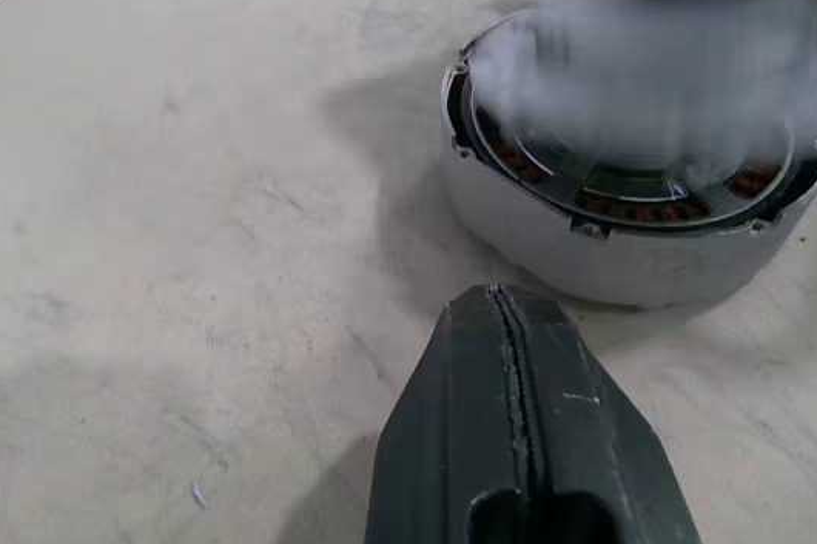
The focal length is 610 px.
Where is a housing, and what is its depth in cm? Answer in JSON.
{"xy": [625, 259], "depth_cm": 11.2}
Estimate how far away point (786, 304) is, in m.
0.13
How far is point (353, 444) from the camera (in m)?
0.11
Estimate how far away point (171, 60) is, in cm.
19.5
